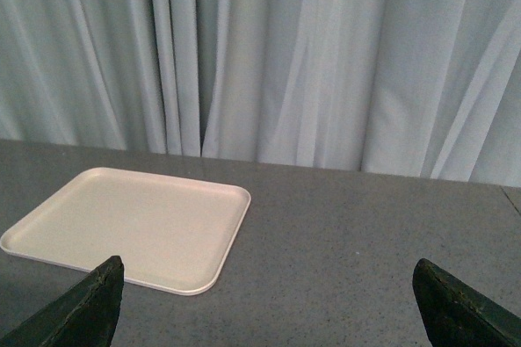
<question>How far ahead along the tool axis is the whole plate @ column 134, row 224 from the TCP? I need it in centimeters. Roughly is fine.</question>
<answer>Looks like 34 cm.</answer>
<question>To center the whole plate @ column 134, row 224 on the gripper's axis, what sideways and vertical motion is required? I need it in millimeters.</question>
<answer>You'd move 162 mm to the left and 229 mm down.</answer>
